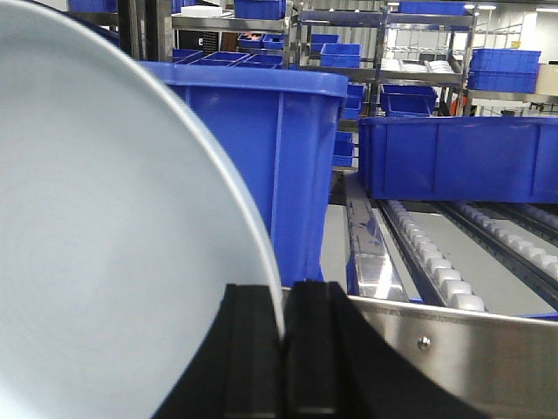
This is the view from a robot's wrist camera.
Range to the tall bin at (x=261, y=148) in centimeters?
29.6

Range to the shelf at (x=431, y=263) in centimeters?
48.9

Range to the plate at (x=105, y=244) in centimeters?
13.9

Range to the spot at pixel (x=379, y=153) in centimeters?
86.6

Range to the spot at pixel (x=282, y=83) in centimeters?
27.7

